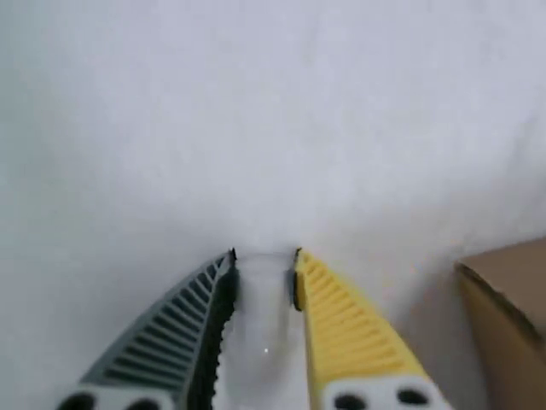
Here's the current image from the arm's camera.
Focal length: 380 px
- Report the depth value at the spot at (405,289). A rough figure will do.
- 16 centimetres
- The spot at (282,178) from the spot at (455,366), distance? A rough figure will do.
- 11 centimetres
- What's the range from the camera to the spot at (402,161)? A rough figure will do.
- 14 centimetres
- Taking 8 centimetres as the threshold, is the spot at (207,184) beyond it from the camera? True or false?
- true
